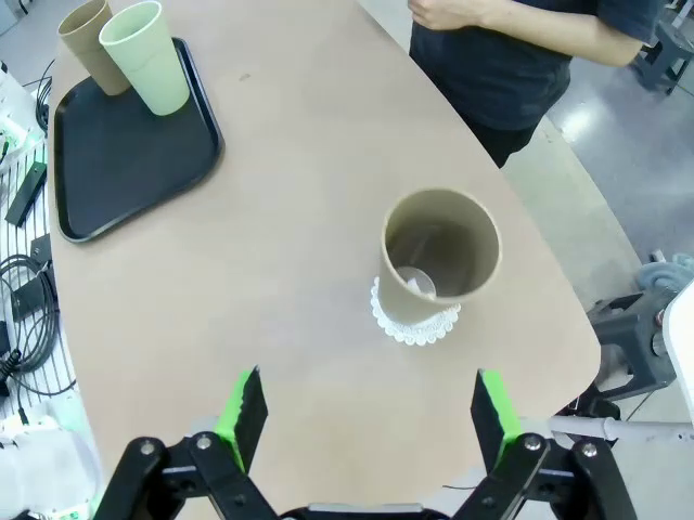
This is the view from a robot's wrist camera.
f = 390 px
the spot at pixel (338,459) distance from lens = 36.7 cm
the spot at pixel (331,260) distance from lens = 42.9 cm
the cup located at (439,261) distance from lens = 38.1 cm
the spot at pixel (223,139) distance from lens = 47.5 cm
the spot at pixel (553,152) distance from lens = 154.1 cm
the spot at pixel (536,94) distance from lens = 55.8 cm
